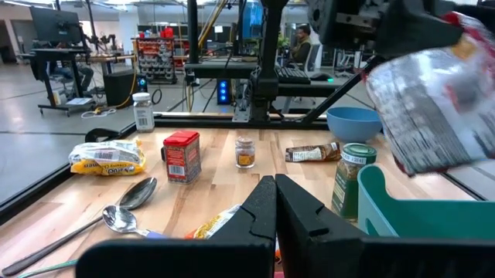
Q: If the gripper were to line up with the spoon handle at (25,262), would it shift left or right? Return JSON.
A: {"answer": "left"}
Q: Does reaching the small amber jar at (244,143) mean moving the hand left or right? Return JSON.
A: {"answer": "left"}
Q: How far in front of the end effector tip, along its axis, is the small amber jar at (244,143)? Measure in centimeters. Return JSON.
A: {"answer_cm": 37.8}
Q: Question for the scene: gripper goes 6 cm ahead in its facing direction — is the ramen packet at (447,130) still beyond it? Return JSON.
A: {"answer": true}
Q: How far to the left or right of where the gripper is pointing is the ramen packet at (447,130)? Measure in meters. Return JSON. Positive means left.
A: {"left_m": -0.139}
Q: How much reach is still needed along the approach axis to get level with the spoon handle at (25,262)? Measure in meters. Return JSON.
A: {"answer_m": 0.125}
